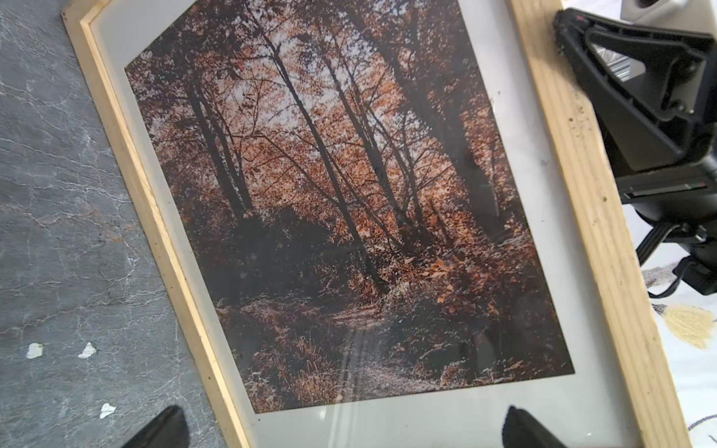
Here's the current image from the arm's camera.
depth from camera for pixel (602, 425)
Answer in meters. The distance from the camera to pixel (602, 425) is 0.181 m.
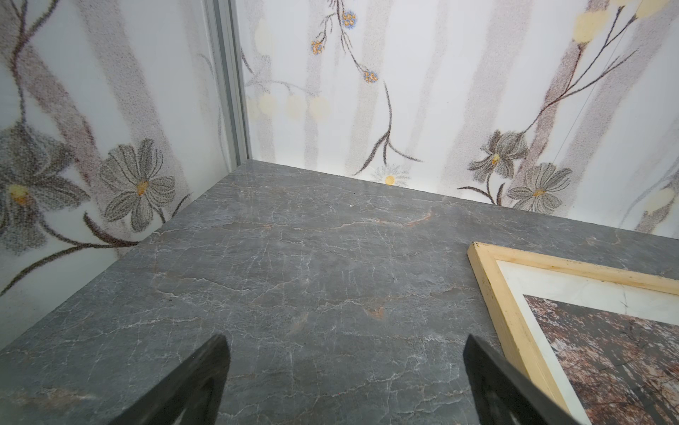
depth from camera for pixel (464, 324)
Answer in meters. The distance from the camera to pixel (464, 324) is 0.238 m.
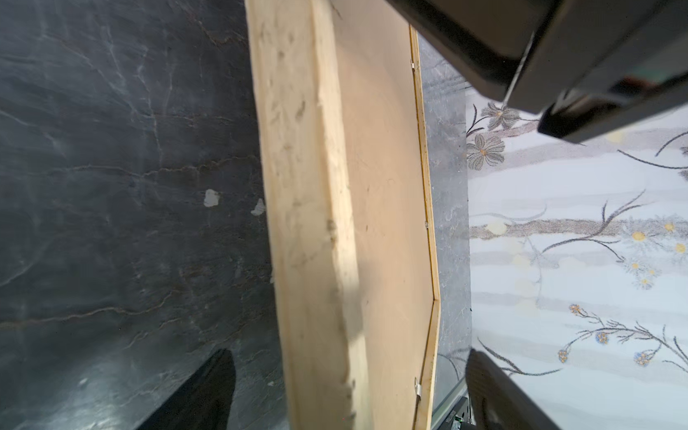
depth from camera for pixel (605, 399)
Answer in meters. The distance from the camera to pixel (605, 399) is 0.557 m.
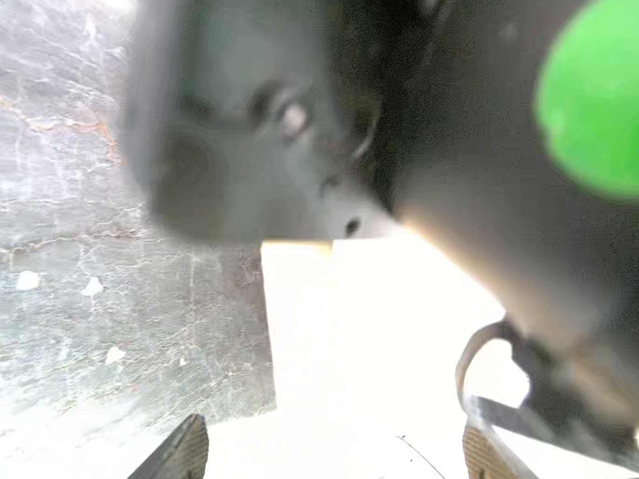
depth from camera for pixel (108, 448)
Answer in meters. The distance from the camera to pixel (108, 448) is 0.184 m.
